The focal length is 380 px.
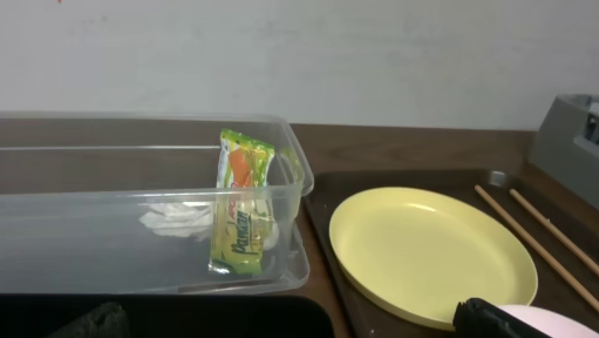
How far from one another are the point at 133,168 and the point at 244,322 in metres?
0.191

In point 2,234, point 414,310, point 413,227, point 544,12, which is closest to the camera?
point 2,234

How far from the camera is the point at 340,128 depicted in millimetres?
623

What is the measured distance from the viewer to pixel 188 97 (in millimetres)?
577

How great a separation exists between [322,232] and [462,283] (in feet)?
0.435

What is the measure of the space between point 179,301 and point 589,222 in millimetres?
471

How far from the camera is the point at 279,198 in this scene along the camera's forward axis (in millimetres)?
273

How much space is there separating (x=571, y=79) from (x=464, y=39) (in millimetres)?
223

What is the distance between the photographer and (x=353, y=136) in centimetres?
60.1

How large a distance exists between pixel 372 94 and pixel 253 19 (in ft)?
0.712

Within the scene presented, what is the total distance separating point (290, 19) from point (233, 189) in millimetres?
369

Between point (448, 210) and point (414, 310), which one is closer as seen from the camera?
point (414, 310)

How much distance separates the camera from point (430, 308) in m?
0.306

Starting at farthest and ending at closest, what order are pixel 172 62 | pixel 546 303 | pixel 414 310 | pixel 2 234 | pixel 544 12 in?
pixel 544 12
pixel 172 62
pixel 546 303
pixel 414 310
pixel 2 234

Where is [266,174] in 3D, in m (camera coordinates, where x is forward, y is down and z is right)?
(0.358, 0.005, -0.031)

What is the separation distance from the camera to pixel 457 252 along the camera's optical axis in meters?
0.369

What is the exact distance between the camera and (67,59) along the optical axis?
1.724 feet

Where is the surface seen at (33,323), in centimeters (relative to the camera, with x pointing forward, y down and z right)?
(23.5, 10.0, -17.2)

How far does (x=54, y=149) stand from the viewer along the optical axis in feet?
1.089

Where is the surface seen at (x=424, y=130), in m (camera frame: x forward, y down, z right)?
(0.650, -0.063, 0.211)

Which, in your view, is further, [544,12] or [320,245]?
[544,12]

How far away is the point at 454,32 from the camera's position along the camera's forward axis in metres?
0.592
